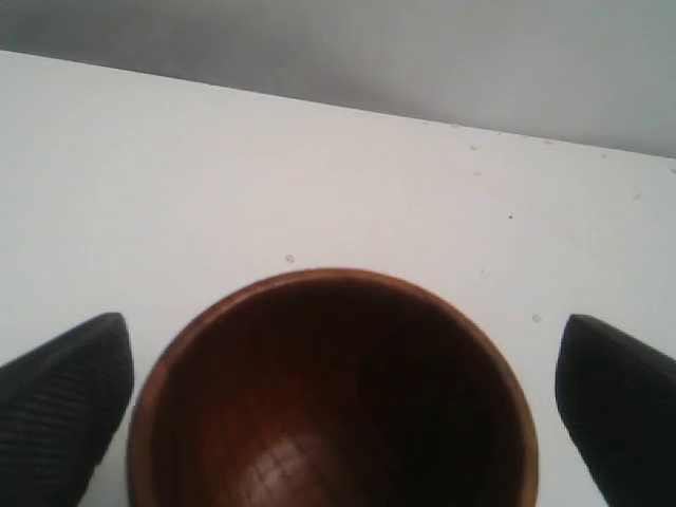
If you stretched a string from the surface at (549, 322) straight to the wooden cup at (333, 392), how long would it be? No need to be exact. -> 118mm
Of the surface at (136, 183) and the surface at (287, 382), which is a longer way from the camera? -> the surface at (136, 183)
what depth is the wooden cup at (333, 392) at
No need to be exact. -> 129mm
